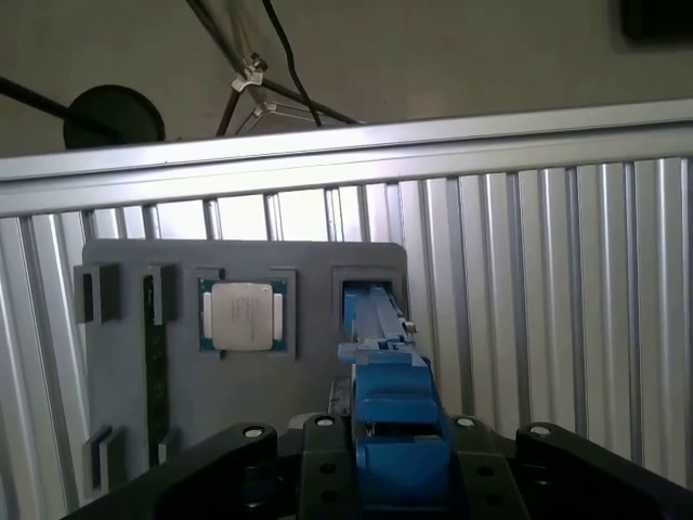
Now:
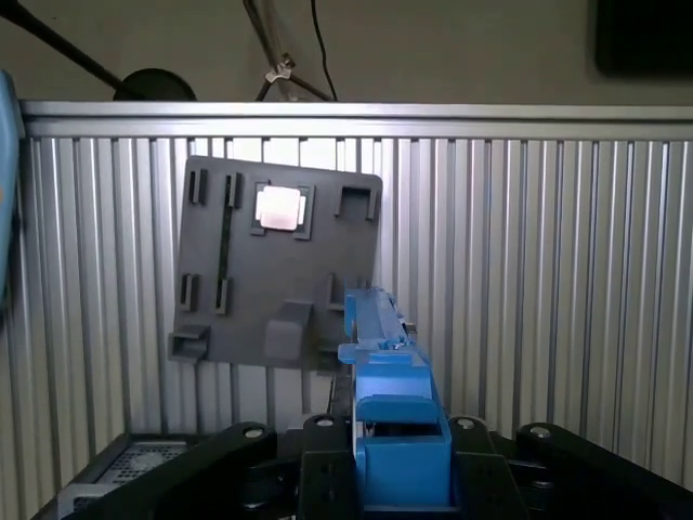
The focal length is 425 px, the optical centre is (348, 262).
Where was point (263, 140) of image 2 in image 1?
[206, 202]
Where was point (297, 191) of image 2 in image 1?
[267, 286]
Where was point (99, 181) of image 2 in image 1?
out of view
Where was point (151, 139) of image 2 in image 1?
[22, 217]
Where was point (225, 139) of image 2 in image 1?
[144, 206]
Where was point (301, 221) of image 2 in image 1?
[279, 334]
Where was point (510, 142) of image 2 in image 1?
[607, 167]
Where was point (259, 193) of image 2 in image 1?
[205, 295]
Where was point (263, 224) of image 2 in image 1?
[218, 346]
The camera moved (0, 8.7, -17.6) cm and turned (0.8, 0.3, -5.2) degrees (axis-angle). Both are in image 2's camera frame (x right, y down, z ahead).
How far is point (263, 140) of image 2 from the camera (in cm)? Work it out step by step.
In image 1: (206, 202)
Lens distortion: small
Corrected for the turn = (206, 202) rotated by (-0.8, -0.3, 5.2) degrees = (210, 195)
Disparity in y = 195 - 140 = 55 px
Pixels from centre = 195 - 262 = -67 px
Depth = (focal length × move down - pixels from centre × move ahead) / disparity = (425 × 8.7 - (-67) × (-17.6)) / 55 = (3697.5 - 1179.2) / 55 = 2518.3 / 55 = 45.8 cm
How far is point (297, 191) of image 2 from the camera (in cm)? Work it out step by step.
In image 1: (267, 286)
Lens distortion: small
Corrected for the turn = (267, 286) rotated by (-0.8, -0.3, 5.2) degrees = (263, 284)
Disparity in y = 284 - 191 = 93 px
Pixels from centre = 284 - 262 = 22 px
Depth = (focal length × move down - pixels from centre × move ahead) / disparity = (425 × 8.7 - 22 × (-17.6)) / 93 = (3697.5 - (-387.2)) / 93 = 4084.7 / 93 = 43.9 cm
